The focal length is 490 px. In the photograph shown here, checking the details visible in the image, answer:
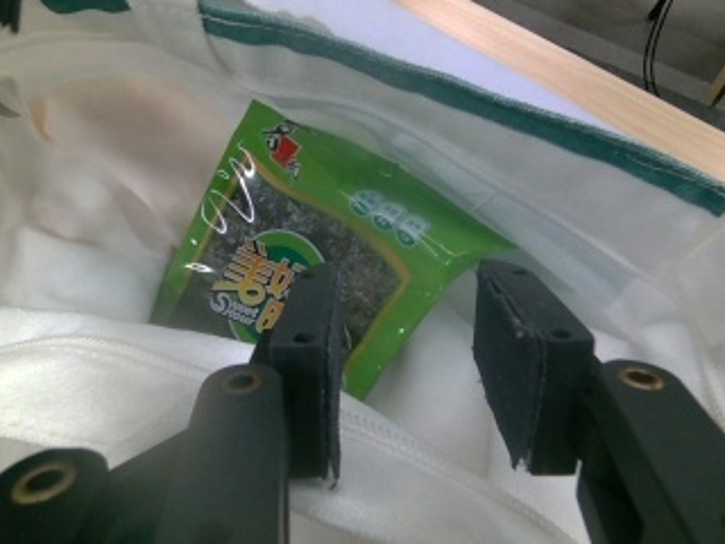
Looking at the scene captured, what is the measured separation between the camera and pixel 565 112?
33.1 centimetres

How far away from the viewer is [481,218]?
16.7cm

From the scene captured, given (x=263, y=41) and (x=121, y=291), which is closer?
(x=263, y=41)

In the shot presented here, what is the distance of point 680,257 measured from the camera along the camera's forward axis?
0.122 metres

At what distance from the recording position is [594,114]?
35.1 cm

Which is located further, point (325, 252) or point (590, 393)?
point (325, 252)

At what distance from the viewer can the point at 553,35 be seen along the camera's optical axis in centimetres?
150.6

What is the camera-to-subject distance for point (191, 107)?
22.0 centimetres

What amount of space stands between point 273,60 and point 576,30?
5.483 ft

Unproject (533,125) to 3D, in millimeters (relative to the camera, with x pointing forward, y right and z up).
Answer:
(135, 47, 40)

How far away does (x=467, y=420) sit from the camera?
184 mm

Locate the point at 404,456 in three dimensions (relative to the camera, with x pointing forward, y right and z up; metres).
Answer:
(0.091, 0.008, -0.034)

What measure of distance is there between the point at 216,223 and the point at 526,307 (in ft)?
0.505

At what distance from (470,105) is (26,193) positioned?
191 mm

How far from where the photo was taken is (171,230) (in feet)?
0.726

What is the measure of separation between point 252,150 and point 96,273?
0.273 ft

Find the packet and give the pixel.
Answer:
(340, 239)

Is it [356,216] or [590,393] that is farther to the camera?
[356,216]
